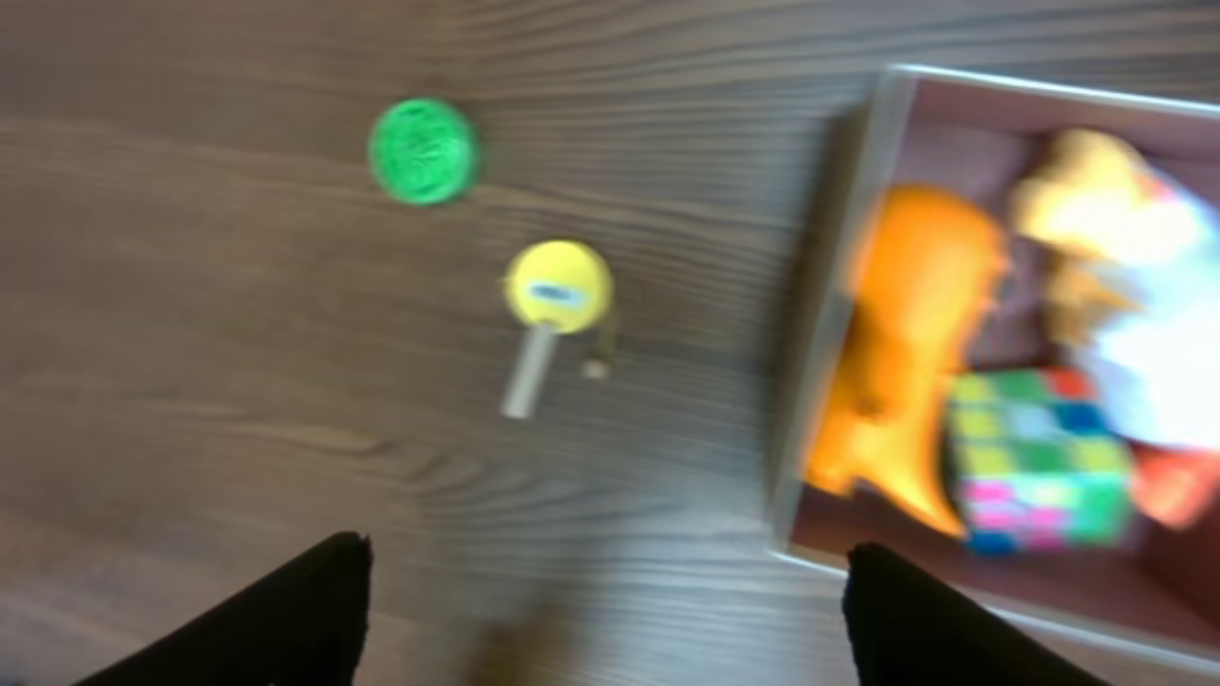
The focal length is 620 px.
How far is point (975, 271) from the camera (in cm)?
24.3
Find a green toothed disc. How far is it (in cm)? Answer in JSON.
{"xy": [422, 141], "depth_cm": 31.4}
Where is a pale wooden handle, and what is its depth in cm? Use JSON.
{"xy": [540, 334], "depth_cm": 33.0}
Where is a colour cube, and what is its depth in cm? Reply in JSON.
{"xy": [1039, 456], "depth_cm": 25.2}
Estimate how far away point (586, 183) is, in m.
0.327
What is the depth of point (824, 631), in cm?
35.3
